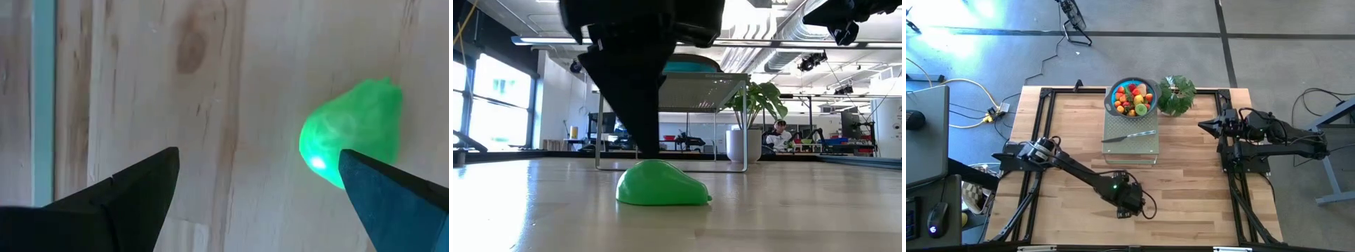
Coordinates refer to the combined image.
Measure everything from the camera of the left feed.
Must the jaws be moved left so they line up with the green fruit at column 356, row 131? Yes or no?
no

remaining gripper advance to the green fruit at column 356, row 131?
0.8 centimeters

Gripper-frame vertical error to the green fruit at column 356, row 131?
up: 1.3 centimeters

